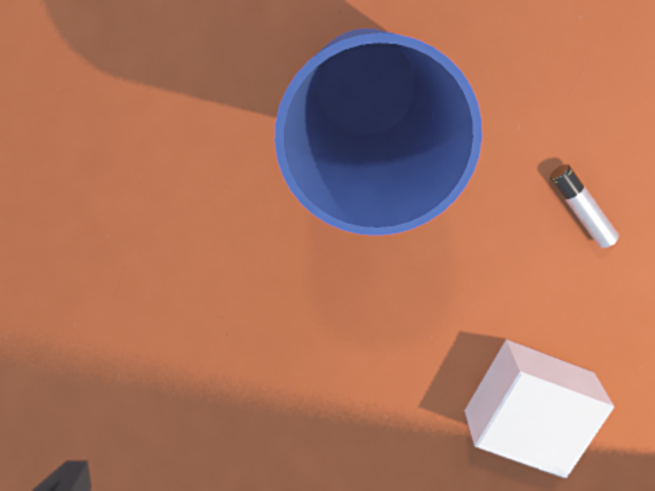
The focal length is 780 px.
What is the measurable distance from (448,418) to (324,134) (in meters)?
0.176

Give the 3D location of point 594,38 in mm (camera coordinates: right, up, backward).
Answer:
(115, 89, -335)

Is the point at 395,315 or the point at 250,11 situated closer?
the point at 250,11

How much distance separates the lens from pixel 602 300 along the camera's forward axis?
0.385 metres

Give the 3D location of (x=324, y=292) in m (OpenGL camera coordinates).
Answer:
(-0.002, -0.023, -0.383)

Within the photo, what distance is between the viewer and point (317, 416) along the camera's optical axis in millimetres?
412

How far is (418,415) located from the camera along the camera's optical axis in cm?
41.1

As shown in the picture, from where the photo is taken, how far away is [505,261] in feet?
1.235

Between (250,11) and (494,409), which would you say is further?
(494,409)

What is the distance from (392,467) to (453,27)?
0.234 m

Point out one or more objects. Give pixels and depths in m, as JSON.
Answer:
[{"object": "cup", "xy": [378, 132], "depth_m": 0.346}, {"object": "block", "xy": [536, 409], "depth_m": 0.372}, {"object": "battery", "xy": [584, 206], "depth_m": 0.354}]

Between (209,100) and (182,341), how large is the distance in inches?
4.92

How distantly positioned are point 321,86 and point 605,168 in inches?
5.38

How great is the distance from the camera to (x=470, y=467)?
16.73 inches

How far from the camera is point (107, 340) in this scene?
39.3 centimetres

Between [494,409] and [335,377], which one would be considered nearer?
[494,409]

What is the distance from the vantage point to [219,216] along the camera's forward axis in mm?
367

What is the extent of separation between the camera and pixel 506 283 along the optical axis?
0.381 meters
